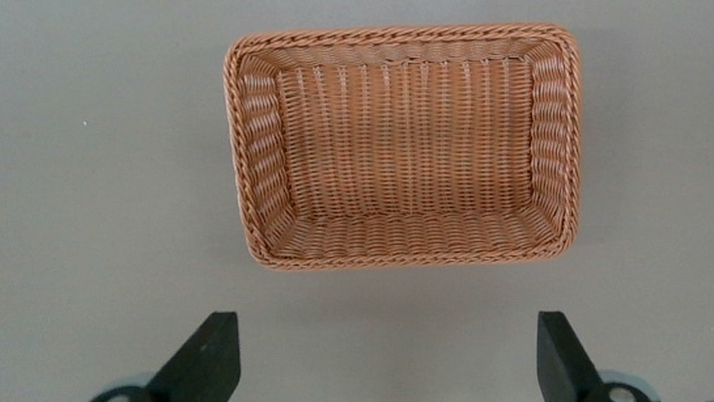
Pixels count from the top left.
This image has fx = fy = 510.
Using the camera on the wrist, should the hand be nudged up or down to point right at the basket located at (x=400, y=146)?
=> up
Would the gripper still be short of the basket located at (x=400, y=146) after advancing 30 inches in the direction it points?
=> no
